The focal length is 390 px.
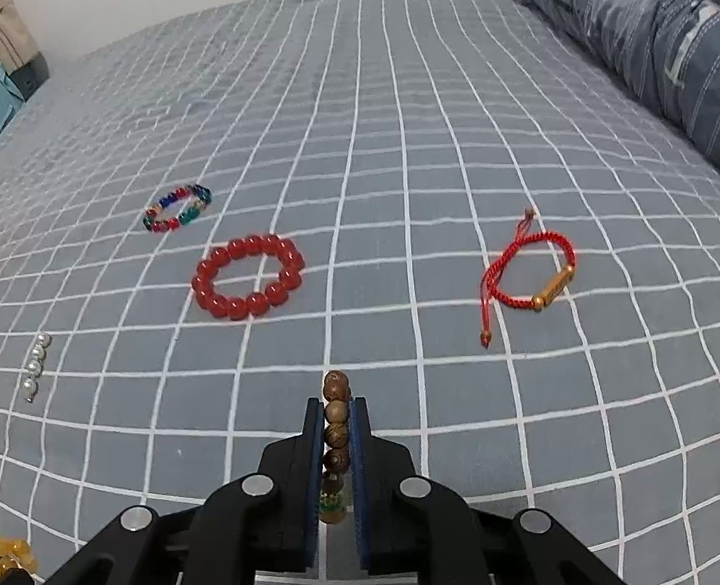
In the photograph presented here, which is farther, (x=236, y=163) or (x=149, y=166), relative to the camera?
(x=149, y=166)

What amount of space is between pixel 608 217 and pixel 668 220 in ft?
0.21

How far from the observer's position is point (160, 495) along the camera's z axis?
164 millimetres

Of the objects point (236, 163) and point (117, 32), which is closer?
point (236, 163)

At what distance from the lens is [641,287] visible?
21.3 centimetres

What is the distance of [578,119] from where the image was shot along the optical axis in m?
0.38

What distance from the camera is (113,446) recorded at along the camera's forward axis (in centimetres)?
18.1

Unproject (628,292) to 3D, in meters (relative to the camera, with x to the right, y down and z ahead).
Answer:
(0.178, -0.003, 0.213)

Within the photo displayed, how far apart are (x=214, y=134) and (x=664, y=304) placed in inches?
18.88

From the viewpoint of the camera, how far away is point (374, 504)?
0.07 m

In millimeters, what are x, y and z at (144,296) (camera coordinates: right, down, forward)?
(-158, 1, 254)

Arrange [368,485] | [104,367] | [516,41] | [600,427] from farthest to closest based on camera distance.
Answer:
[516,41] > [104,367] > [600,427] > [368,485]

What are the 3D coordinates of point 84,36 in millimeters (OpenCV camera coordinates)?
(-862, -848, 800)

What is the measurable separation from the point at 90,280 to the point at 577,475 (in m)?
0.37

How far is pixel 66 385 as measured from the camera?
0.21 m

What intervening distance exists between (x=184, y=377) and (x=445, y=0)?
89.7 centimetres

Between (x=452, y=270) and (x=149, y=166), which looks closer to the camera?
(x=452, y=270)

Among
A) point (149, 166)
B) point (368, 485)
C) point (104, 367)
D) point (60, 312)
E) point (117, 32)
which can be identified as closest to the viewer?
point (368, 485)

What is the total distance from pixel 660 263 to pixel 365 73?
458 millimetres

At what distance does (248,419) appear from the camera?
0.621 feet

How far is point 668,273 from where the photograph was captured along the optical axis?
0.21 meters

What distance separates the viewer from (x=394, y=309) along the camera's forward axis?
0.23m

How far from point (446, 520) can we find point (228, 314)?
0.650ft
